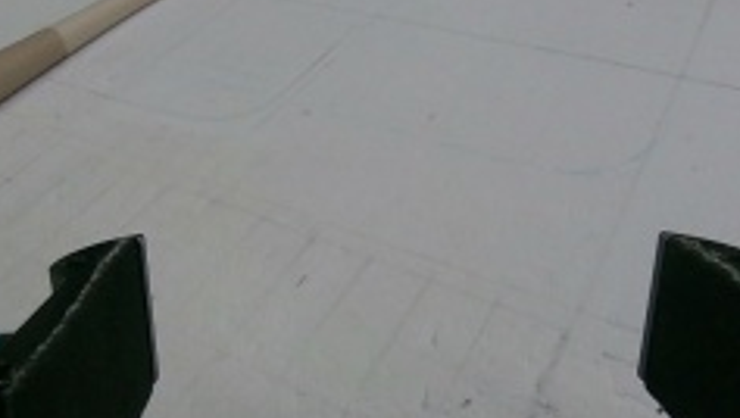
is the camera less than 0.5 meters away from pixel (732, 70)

yes

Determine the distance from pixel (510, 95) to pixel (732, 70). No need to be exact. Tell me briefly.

roughly 0.08 meters

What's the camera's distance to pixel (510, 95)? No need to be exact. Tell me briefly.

Around 0.26 meters.

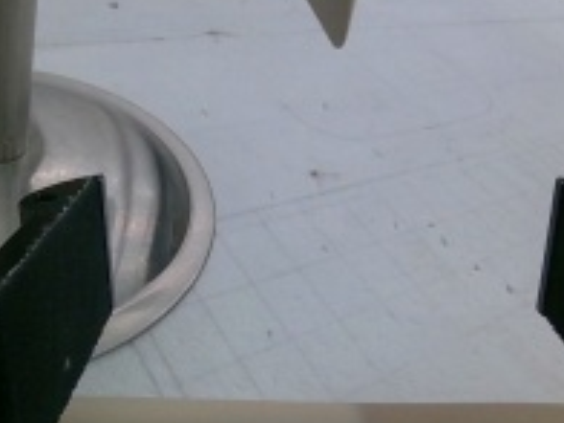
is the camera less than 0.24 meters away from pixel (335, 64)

no

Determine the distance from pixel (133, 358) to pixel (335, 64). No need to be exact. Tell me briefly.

roughly 0.22 meters

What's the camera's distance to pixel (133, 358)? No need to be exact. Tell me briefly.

Around 0.18 meters.

